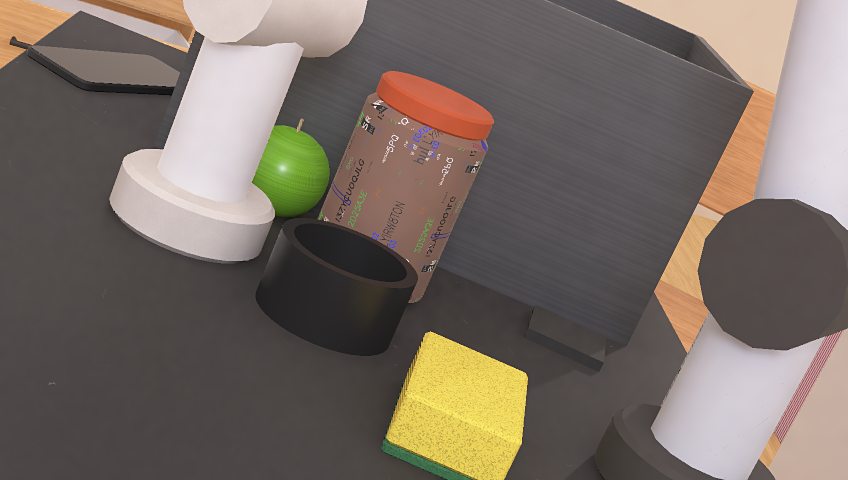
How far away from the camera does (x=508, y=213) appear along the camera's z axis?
1031 millimetres

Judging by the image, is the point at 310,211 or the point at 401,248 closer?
the point at 401,248

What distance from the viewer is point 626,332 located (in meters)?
1.05

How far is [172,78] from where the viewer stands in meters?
1.21

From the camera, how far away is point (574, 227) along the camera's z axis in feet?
3.38

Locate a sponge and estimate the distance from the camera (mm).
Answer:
(458, 413), 705 mm

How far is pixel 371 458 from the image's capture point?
70.3cm

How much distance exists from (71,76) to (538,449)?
531 millimetres

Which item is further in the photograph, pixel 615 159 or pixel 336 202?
pixel 615 159

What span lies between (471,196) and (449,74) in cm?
9.5

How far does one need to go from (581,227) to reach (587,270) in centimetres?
3.5

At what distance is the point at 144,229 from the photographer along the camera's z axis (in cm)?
85.1

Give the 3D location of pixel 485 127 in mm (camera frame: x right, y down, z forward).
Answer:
(41, -75, 894)

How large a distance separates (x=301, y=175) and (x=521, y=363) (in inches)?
8.17

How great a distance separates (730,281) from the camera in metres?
0.74

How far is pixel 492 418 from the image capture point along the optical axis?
0.72 m

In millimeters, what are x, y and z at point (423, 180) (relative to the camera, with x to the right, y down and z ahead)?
(0, -39, 883)

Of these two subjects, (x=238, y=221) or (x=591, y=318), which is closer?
(x=238, y=221)
